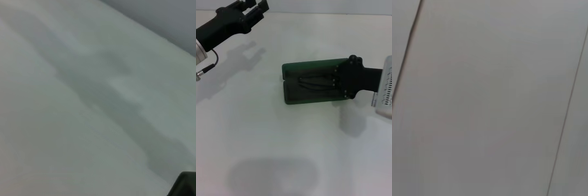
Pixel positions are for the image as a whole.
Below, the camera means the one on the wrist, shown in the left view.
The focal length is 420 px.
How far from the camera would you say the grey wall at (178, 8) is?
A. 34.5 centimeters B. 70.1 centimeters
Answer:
B. 70.1 centimeters
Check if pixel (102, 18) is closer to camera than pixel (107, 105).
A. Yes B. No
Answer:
B. No
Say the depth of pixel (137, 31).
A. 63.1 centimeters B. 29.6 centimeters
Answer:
A. 63.1 centimeters
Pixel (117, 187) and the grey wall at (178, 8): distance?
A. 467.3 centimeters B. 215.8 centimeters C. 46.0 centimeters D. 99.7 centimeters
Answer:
C. 46.0 centimeters
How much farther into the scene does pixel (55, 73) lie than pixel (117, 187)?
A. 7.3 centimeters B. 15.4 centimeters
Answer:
A. 7.3 centimeters
